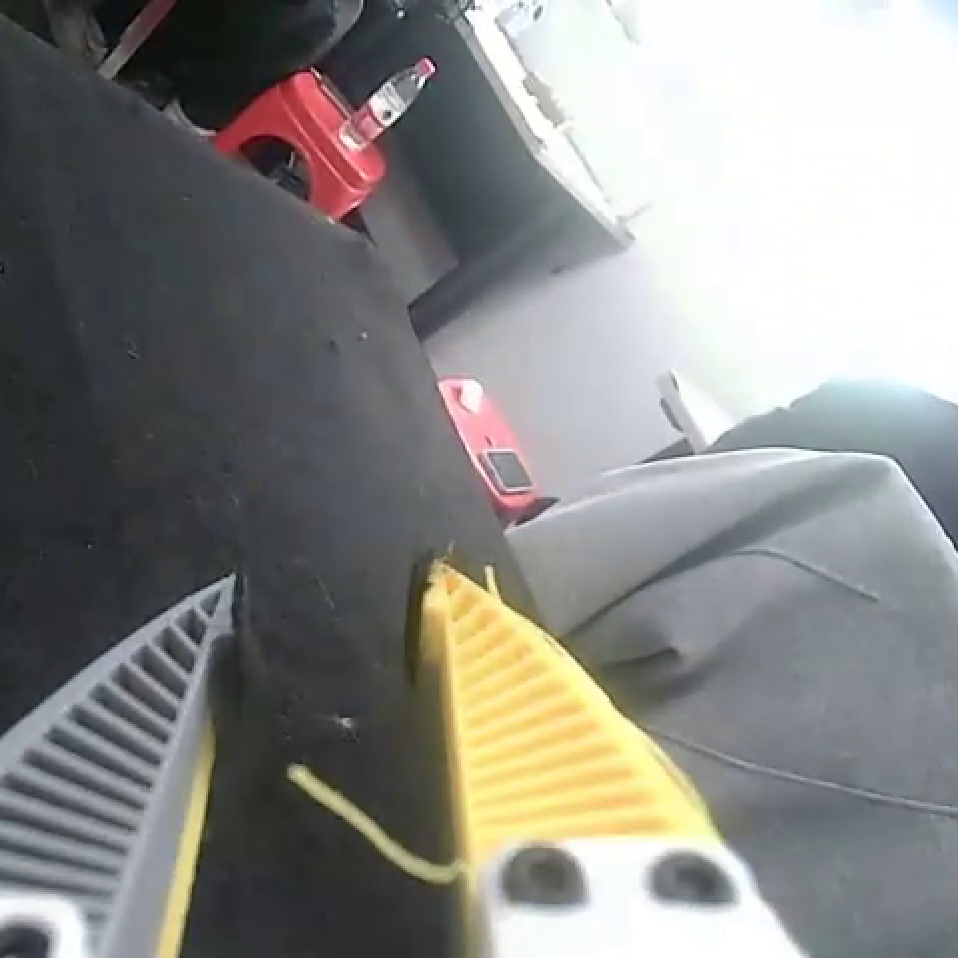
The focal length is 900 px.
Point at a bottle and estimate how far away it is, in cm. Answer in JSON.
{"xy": [390, 100], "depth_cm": 188.7}
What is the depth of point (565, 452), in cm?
253.1
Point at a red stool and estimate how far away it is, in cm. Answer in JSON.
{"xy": [302, 114], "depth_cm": 182.8}
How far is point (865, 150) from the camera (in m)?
2.20
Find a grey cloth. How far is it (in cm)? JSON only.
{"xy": [771, 607], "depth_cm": 61.4}
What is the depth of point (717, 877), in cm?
7.7
